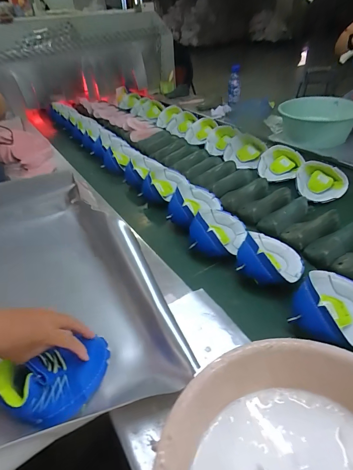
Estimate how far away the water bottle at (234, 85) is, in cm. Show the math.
Edges: (234, 64), (234, 104)
Actual span ≈ 21.8 cm
Span in the image = 104 − 64 = 40 px
Focal length ≈ 290 px
Depth = focal length × actual span / span in the image = 290 × 21.8 / 40 = 158.1 cm
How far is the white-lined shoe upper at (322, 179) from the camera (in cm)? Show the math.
Edges: (295, 182), (348, 182)
Actual span ≈ 16.8 cm
Span in the image = 348 − 295 = 53 px
Depth = focal length × actual span / span in the image = 290 × 16.8 / 53 = 91.9 cm
